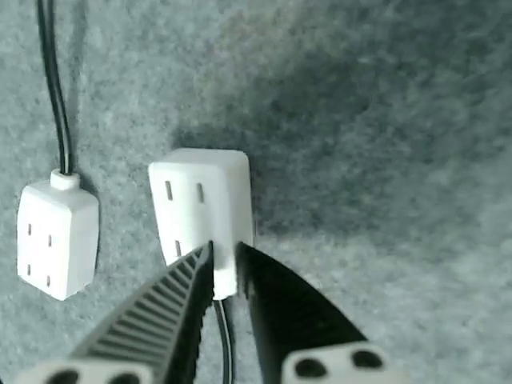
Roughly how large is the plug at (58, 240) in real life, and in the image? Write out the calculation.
Real span ≈ 7.1 cm
Endpoints: (58, 170), (58, 298)
Span in pixels = 298 - 170 = 128 px
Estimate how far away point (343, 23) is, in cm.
11.7
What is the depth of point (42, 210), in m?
0.182
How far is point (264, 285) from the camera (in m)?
0.106
